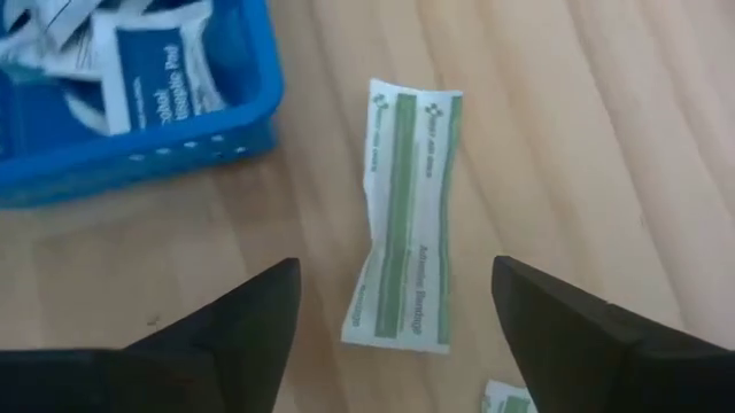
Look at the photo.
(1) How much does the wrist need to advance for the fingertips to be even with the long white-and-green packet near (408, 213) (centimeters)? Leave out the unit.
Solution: 2.5
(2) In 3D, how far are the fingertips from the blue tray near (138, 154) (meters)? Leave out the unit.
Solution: 0.074
